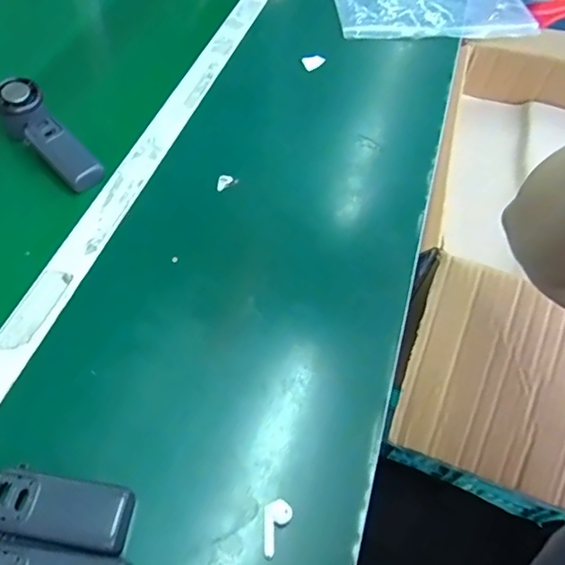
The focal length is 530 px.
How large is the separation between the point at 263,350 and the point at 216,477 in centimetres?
11.0

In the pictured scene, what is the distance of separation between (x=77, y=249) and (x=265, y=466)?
27.2cm

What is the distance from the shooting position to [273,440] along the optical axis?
1.440ft

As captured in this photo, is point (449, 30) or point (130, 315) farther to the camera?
point (449, 30)

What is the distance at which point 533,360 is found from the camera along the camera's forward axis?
0.548 metres

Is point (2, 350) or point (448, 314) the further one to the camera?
point (448, 314)

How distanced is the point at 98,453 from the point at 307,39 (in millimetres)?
596

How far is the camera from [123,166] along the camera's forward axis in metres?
0.580

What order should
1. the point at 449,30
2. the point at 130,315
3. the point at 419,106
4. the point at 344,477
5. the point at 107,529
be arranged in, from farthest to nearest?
the point at 449,30 → the point at 419,106 → the point at 130,315 → the point at 344,477 → the point at 107,529

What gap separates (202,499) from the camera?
16.20 inches

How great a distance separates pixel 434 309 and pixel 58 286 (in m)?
0.370

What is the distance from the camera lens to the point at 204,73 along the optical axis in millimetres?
686

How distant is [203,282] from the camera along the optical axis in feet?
1.654

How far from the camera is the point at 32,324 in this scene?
0.466 metres

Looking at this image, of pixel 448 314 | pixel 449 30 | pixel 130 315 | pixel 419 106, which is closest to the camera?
pixel 130 315

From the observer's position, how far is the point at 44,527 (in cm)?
37.7

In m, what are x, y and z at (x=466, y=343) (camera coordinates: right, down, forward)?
(0.180, 0.057, 0.550)

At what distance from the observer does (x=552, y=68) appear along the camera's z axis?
77.6cm

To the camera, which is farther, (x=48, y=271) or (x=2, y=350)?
(x=48, y=271)

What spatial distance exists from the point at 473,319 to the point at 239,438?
0.861ft

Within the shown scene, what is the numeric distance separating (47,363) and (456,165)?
729 mm

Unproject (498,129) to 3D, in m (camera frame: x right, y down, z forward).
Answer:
(0.347, -0.249, 0.860)

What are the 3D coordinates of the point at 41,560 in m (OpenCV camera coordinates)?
(-0.163, 0.186, 0.368)
